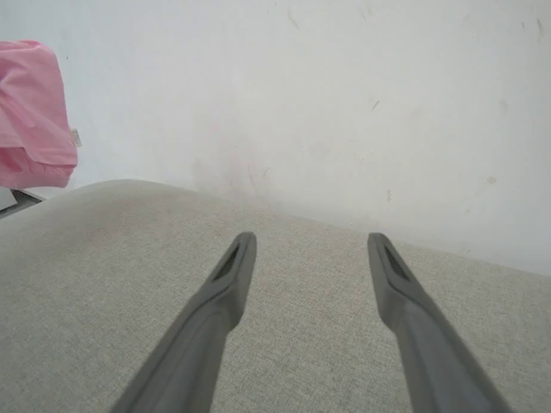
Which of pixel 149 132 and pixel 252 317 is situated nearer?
pixel 252 317

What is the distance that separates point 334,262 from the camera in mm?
285

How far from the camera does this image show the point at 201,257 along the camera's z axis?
303mm

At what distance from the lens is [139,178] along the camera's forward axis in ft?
2.758

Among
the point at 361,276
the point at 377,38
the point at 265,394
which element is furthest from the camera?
the point at 377,38

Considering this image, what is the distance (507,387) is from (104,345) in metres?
0.263

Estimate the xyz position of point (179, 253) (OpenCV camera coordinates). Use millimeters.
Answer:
(-97, 48, 315)

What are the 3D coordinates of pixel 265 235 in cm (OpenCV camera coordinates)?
(-1.1, 3.3, 34.0)

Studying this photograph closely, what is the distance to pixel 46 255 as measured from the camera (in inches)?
13.36

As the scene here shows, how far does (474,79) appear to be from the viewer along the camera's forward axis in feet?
0.960

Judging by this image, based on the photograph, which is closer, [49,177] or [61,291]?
[61,291]

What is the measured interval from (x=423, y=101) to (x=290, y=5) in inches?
8.38

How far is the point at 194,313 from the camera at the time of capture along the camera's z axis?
3.08 inches

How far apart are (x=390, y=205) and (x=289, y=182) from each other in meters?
0.183

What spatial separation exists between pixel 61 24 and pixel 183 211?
0.643 m

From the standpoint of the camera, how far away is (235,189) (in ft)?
2.045

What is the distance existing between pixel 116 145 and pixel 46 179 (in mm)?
489

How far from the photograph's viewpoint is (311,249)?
30.8cm

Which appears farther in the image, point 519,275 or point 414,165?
point 414,165

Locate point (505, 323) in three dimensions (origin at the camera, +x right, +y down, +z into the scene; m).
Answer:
(0.170, 0.088, 0.198)

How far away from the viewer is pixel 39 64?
365mm

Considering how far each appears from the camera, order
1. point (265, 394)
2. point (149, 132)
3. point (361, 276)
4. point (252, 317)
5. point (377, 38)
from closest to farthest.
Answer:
point (265, 394), point (252, 317), point (361, 276), point (377, 38), point (149, 132)

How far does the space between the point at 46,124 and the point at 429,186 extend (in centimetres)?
47.8
